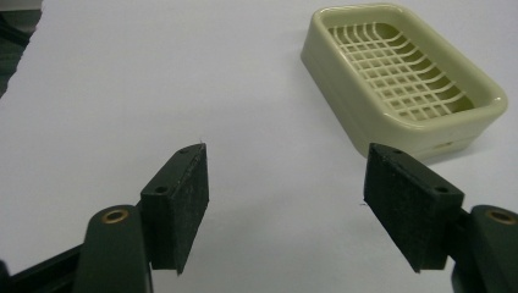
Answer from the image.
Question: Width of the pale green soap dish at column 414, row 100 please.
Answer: Somewhere near 128 millimetres.

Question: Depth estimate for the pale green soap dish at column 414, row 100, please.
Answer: The camera is 166 millimetres from the pale green soap dish at column 414, row 100.

